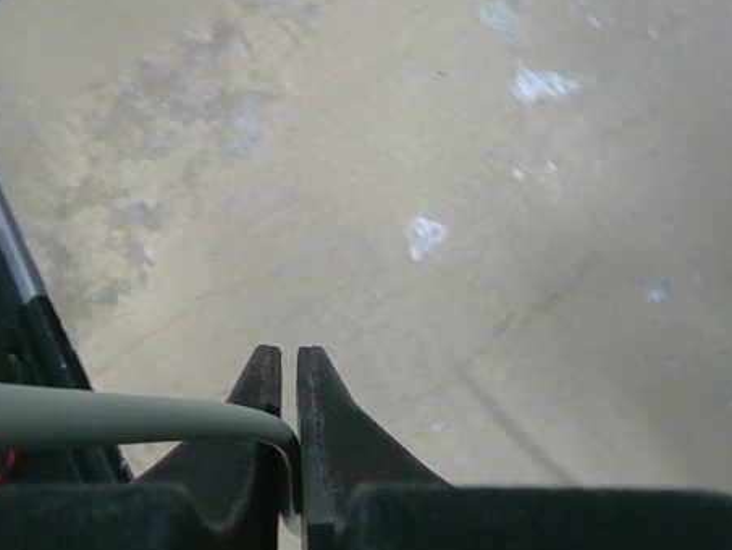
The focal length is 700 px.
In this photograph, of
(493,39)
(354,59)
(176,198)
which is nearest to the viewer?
(493,39)

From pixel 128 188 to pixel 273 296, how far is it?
0.113 m

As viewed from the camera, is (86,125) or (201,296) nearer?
(201,296)

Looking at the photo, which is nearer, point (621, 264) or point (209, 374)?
point (621, 264)

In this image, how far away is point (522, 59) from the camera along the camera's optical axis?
0.272m

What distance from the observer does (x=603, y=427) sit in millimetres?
237

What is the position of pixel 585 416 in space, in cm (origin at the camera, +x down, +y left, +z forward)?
(4.7, -7.2, 24.0)

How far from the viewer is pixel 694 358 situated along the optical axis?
23.0cm

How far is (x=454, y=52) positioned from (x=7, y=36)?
31.2 centimetres

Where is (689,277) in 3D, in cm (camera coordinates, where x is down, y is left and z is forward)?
(0.1, -10.3, 23.4)

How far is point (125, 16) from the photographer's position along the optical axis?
0.382 m

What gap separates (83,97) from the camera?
387 millimetres

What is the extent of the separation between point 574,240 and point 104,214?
0.241 meters

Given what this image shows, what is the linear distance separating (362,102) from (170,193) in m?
0.110

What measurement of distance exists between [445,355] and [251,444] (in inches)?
7.17

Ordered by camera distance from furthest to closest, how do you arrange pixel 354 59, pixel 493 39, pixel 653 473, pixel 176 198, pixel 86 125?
1. pixel 86 125
2. pixel 176 198
3. pixel 354 59
4. pixel 493 39
5. pixel 653 473

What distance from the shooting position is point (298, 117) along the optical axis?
0.316 meters

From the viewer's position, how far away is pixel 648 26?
254 millimetres

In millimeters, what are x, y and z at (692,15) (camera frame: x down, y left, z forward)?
(-87, -109, 248)

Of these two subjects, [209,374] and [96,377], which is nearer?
[209,374]

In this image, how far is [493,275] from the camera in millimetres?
263

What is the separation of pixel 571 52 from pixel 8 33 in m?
0.356

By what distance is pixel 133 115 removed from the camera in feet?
1.200
